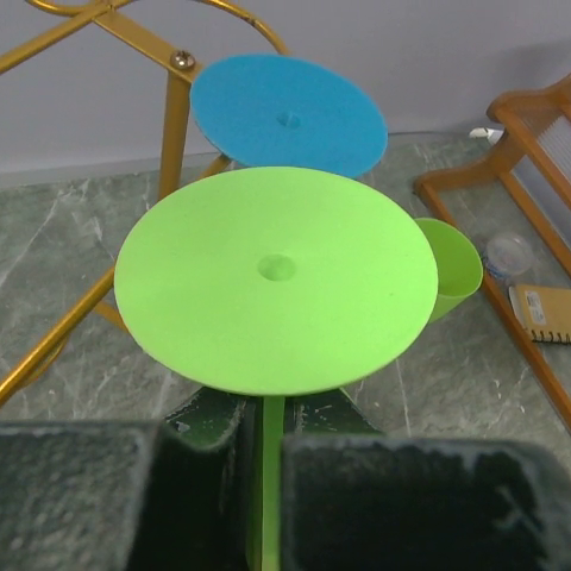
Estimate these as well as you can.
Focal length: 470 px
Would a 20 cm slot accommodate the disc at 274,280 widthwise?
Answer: Yes.
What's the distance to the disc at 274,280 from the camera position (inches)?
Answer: I'd estimate 4.1 in.
